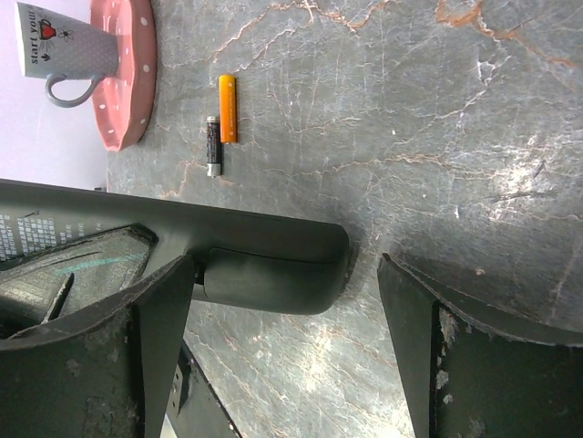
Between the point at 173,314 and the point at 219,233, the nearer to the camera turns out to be the point at 173,314.
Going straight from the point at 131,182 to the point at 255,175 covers 28 centimeters.
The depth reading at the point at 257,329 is 24 centimeters.
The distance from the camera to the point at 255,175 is 23 centimeters.
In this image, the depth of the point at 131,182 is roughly 44 centimeters.
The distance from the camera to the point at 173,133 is 32 centimeters.
